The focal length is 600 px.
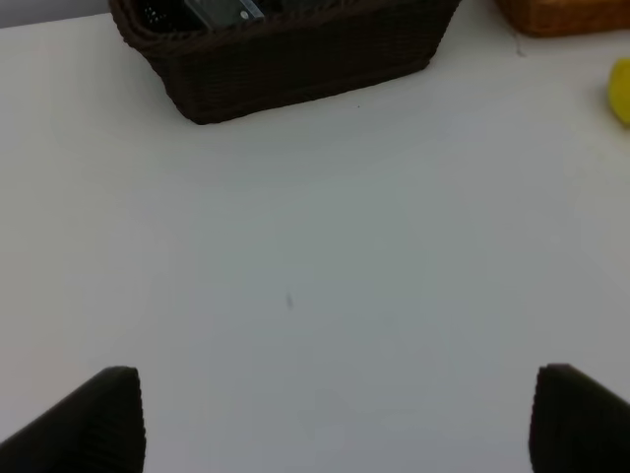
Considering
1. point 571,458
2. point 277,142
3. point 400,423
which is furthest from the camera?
point 277,142

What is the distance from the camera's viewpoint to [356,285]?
17.41 inches

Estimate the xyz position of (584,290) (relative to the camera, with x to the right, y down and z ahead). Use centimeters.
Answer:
(19.3, 3.6, 44.1)

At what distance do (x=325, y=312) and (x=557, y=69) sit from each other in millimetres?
356

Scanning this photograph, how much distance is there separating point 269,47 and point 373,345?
0.248 meters

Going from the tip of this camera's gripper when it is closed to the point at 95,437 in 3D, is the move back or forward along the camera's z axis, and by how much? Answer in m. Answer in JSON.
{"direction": "back", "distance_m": 0.022}

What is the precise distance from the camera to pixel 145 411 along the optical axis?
1.264 ft

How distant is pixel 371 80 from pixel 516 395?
31.4 centimetres

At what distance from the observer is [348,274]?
1.468ft

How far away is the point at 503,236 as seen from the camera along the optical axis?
470 mm

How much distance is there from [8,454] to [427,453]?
12.58 inches

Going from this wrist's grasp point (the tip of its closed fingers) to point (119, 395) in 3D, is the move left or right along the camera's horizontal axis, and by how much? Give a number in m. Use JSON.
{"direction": "left", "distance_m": 0.040}

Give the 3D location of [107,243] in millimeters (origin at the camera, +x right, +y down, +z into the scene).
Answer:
(-164, 3, 461)

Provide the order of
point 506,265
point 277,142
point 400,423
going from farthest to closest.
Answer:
point 277,142 → point 506,265 → point 400,423

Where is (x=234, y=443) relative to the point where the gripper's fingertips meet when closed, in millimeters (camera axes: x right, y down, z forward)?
(-57, 96, 249)

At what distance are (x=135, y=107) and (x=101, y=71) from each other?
64 millimetres

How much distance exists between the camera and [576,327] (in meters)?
0.423

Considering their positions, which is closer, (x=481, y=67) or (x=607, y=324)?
(x=607, y=324)

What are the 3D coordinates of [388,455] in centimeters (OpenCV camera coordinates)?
(4.2, 13.2, 36.9)

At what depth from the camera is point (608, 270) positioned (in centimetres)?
45.2

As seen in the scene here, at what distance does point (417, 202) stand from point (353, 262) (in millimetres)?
81

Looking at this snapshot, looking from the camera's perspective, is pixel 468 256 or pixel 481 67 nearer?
pixel 468 256

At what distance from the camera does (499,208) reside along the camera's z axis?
19.18 inches

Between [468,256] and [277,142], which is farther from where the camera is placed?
[277,142]

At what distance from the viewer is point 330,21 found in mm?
473

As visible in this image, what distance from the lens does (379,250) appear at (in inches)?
18.13

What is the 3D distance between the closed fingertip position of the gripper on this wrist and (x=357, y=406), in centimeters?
27.5
